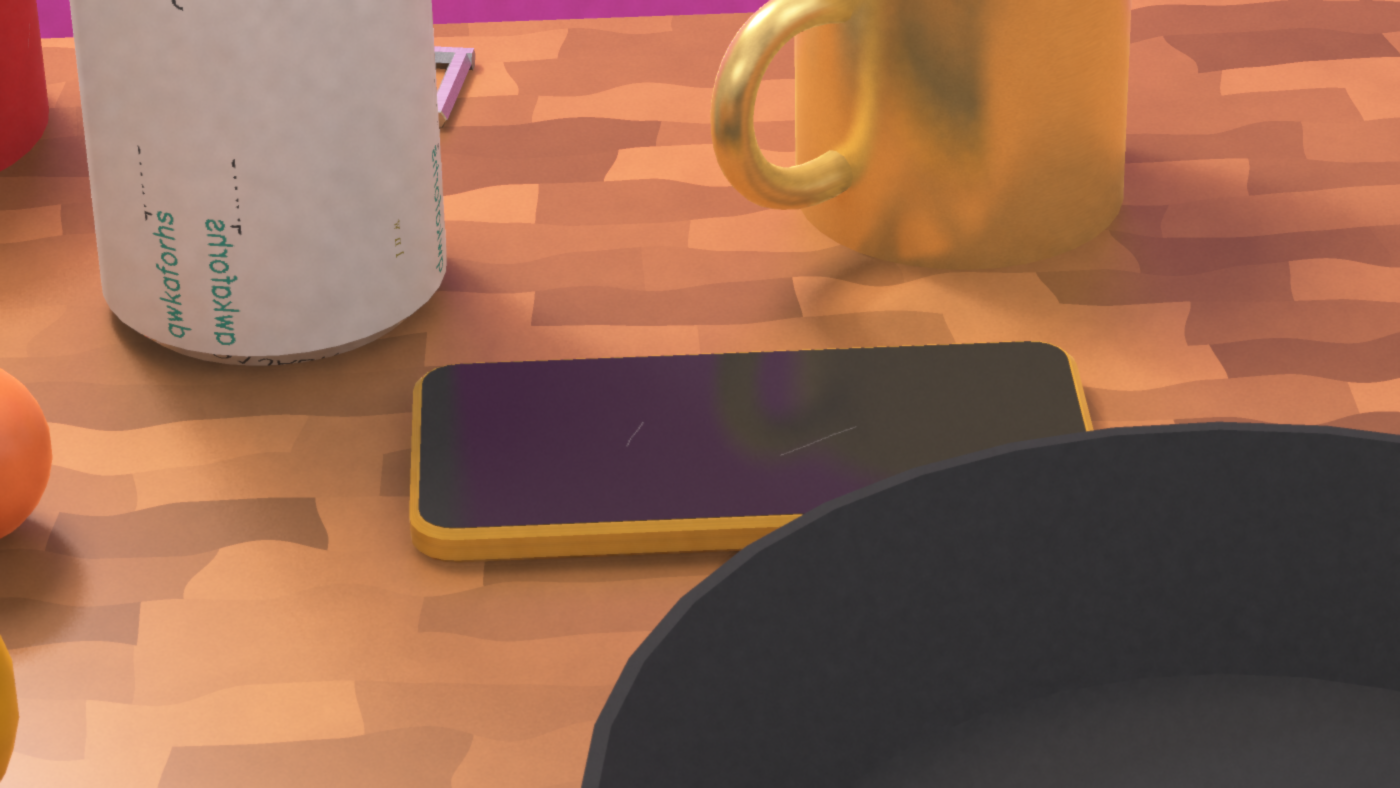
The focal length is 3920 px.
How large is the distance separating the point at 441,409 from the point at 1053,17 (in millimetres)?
165

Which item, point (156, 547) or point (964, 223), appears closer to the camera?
point (156, 547)

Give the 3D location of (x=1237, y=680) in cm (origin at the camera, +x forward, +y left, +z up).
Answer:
(76.1, -10.4, -5.6)

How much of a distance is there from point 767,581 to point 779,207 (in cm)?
18.8

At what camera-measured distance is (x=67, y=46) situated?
1021mm

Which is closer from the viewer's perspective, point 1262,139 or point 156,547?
point 156,547

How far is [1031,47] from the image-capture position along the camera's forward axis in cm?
88.3

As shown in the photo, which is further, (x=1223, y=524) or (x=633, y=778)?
(x=1223, y=524)

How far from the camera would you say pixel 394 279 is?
0.876 meters

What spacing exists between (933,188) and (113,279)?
188 mm

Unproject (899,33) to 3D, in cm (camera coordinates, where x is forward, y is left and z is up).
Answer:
(88.3, -4.5, 8.1)

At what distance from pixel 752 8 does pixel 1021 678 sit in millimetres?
471

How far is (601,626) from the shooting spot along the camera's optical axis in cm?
78.8

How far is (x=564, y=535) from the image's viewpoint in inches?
31.67

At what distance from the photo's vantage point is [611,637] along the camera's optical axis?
2.573 ft

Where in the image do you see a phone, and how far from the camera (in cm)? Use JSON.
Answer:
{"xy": [704, 441], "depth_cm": 83.2}

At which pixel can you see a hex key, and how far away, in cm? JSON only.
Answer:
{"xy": [452, 76], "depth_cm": 99.0}

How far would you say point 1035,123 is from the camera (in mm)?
894

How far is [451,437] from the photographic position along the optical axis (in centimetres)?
83.5
